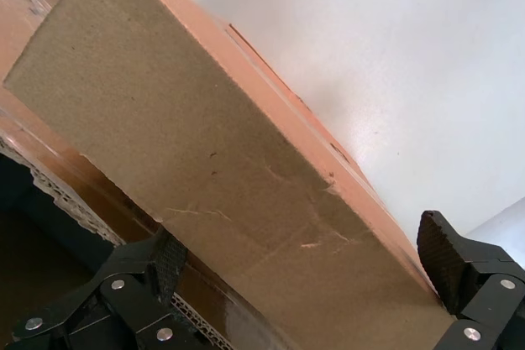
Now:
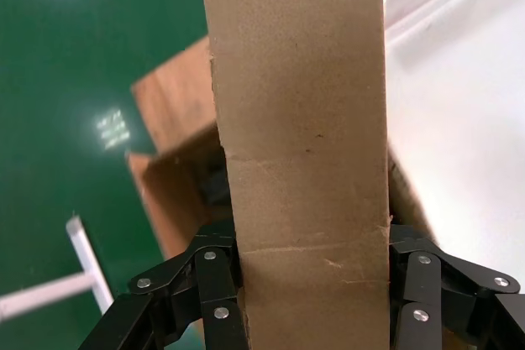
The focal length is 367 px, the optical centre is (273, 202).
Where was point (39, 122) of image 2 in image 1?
out of view
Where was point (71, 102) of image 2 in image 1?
out of view
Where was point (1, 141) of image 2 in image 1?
out of view
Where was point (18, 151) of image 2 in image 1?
out of view
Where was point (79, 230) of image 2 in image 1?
out of view
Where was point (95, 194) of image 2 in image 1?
out of view
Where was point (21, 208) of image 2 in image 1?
out of view
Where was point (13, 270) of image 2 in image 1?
out of view
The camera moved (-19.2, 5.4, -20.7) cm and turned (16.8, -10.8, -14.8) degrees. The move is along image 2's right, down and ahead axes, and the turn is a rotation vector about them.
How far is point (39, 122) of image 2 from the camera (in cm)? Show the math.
In image 1: out of view, so can't triangulate
Depth by eye ≈ 148.1 cm
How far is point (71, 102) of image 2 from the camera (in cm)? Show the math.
In image 1: out of view, so can't triangulate
Depth by eye ≈ 143.9 cm
